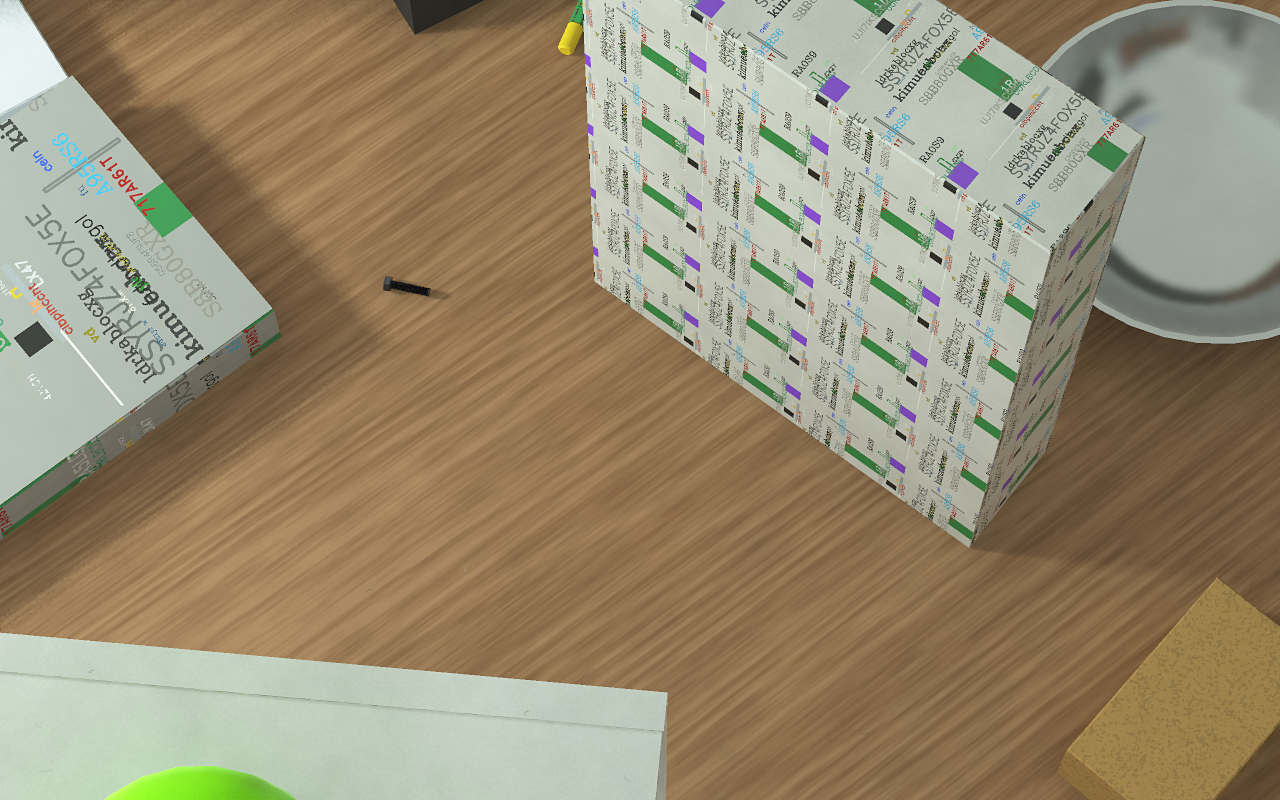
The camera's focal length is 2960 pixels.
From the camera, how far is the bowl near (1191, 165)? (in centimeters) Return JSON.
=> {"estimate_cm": 132}
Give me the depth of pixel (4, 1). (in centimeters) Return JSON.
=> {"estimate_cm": 133}
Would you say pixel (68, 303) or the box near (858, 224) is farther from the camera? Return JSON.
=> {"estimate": "pixel (68, 303)"}
